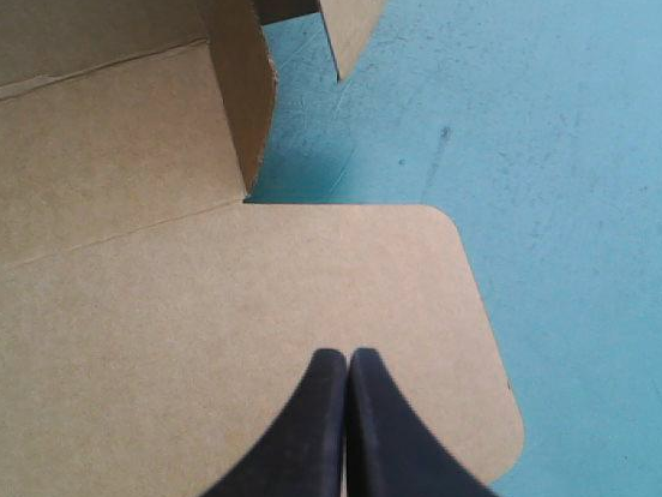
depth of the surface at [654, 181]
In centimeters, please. 38.2 cm
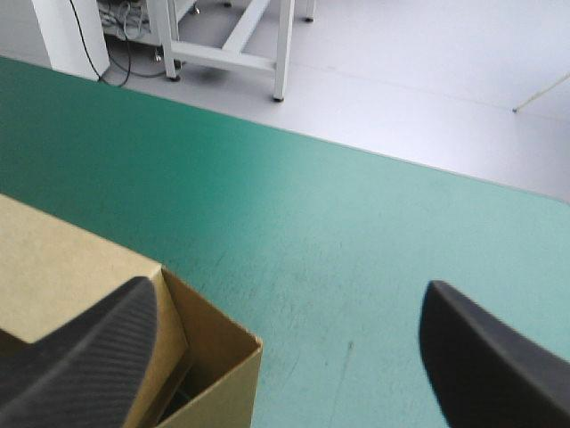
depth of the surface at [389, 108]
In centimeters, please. 203.7 cm
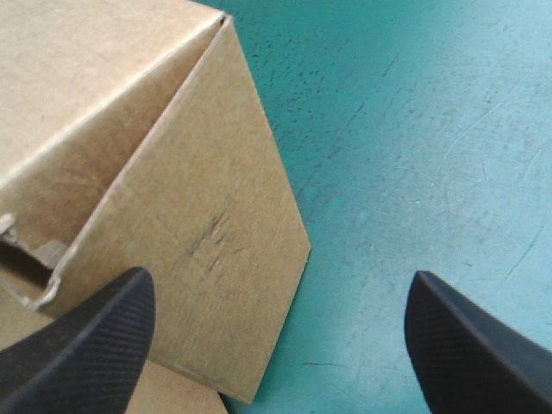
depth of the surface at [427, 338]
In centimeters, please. 10.7 cm
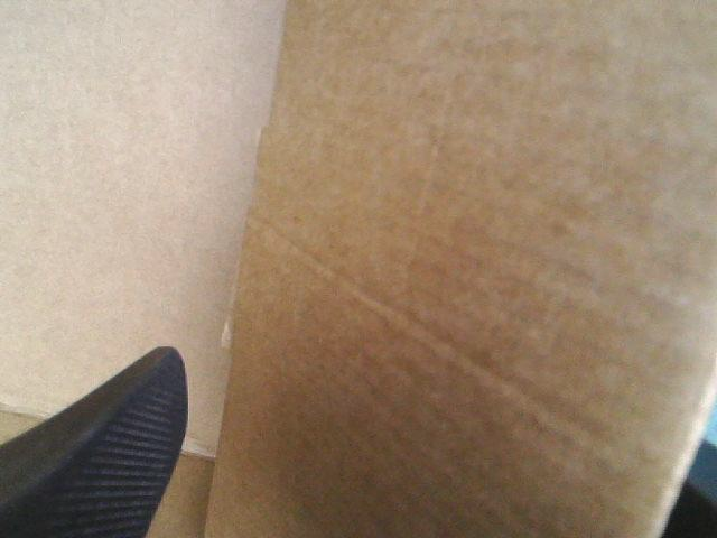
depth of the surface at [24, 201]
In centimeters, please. 19.4 cm
